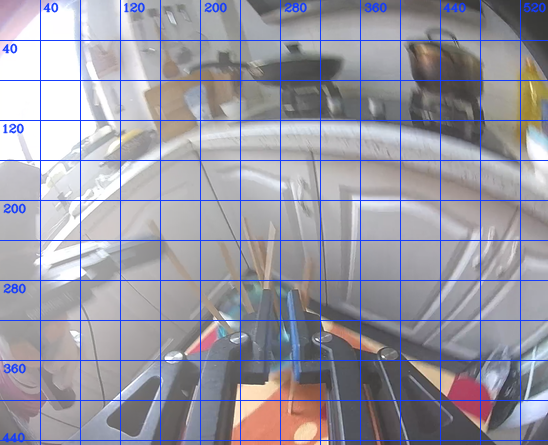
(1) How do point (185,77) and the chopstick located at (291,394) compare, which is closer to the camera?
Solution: chopstick located at (291,394)
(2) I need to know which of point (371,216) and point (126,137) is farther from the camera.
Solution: point (126,137)
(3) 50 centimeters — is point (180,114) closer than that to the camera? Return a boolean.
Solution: False
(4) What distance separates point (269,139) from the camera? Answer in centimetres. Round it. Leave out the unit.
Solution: 42
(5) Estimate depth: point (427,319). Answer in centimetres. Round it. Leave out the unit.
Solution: 51
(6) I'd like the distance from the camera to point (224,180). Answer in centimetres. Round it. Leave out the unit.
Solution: 68
